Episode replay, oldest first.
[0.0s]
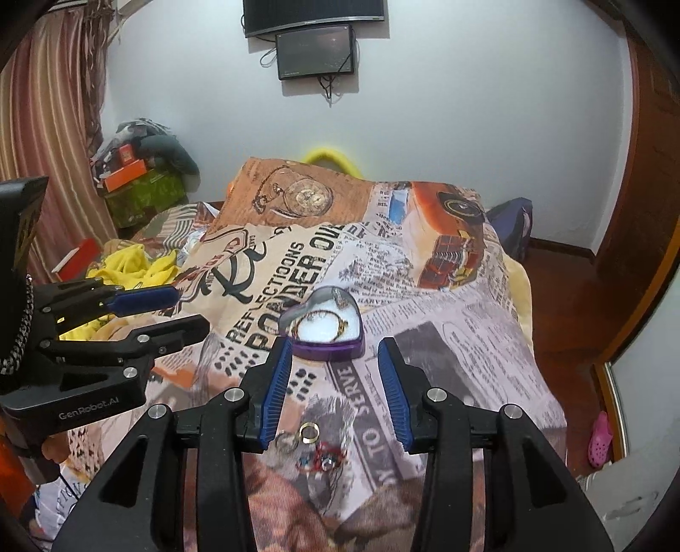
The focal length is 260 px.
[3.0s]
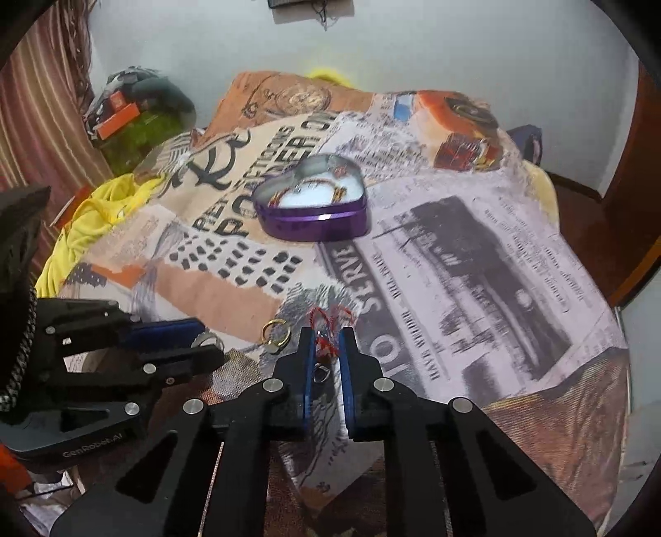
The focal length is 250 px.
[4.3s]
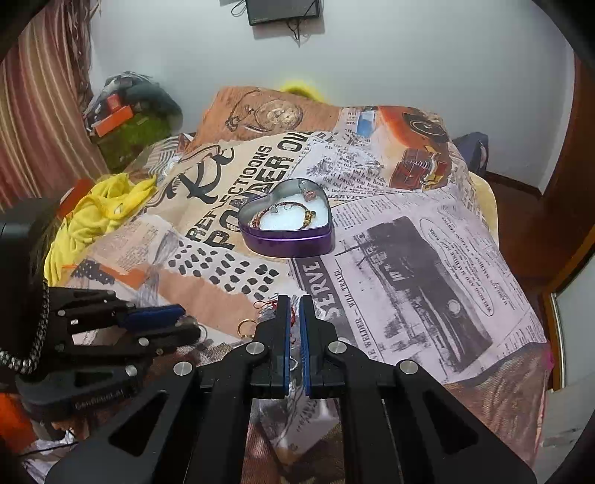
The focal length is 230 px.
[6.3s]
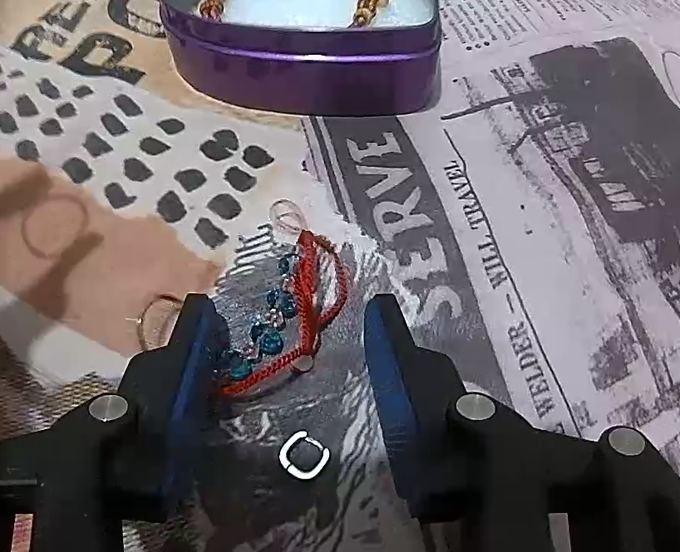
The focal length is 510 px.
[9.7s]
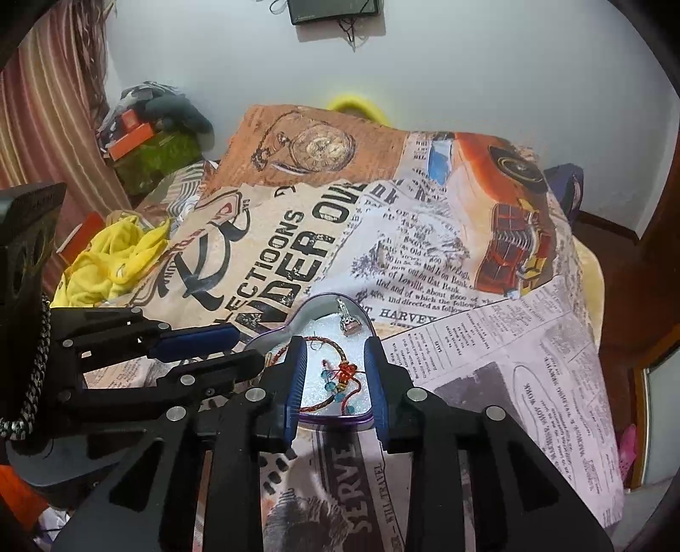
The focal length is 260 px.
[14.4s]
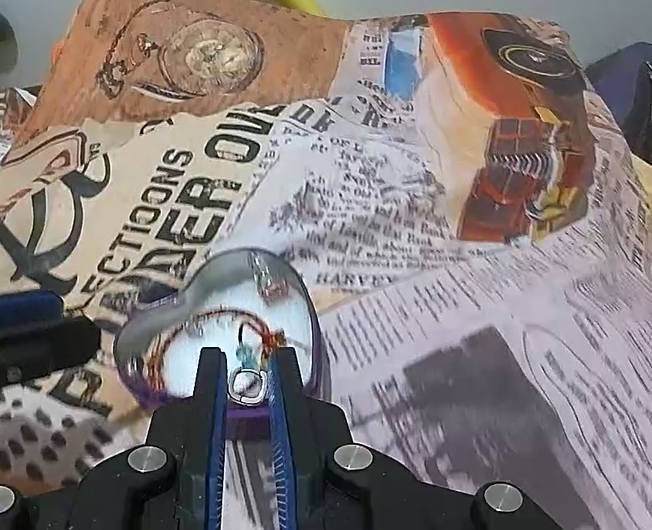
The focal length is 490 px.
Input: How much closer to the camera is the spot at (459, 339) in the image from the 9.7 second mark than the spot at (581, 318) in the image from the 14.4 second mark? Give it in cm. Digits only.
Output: 5.4
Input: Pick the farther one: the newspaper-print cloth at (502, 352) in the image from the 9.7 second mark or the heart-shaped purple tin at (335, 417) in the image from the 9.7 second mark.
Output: newspaper-print cloth
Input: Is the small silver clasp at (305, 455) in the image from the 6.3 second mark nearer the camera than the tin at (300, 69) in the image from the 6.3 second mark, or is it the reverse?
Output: small silver clasp
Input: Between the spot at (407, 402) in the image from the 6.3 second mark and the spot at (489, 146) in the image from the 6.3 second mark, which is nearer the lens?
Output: spot at (407, 402) in the image from the 6.3 second mark
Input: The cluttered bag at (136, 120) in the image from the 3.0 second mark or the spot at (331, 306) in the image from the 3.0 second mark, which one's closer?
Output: spot at (331, 306) in the image from the 3.0 second mark
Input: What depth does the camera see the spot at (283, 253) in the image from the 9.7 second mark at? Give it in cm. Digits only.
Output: 27.0
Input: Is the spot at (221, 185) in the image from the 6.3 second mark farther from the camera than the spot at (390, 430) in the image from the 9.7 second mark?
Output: Yes
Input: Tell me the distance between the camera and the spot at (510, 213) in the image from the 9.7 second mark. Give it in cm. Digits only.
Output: 34.3
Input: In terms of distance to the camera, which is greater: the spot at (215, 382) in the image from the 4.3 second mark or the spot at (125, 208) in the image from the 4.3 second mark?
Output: spot at (125, 208) in the image from the 4.3 second mark
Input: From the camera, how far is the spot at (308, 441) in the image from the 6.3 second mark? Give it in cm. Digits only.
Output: 11.5
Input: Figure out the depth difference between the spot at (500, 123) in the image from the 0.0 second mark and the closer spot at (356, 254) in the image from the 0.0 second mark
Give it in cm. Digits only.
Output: 59.0
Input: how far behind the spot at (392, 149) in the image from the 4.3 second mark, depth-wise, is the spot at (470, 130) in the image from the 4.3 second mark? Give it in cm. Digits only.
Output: 55.6
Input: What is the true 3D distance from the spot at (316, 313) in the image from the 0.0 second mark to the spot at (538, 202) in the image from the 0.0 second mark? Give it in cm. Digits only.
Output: 171.8
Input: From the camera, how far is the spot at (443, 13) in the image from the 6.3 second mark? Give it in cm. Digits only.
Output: 18.8
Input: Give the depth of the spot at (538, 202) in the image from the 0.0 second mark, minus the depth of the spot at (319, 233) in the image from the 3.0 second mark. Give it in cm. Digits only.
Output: 104.3
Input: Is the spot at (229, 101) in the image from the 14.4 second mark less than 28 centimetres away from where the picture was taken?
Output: No
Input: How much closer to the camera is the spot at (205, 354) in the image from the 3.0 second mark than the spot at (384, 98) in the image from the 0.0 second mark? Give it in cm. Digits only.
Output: 97.7
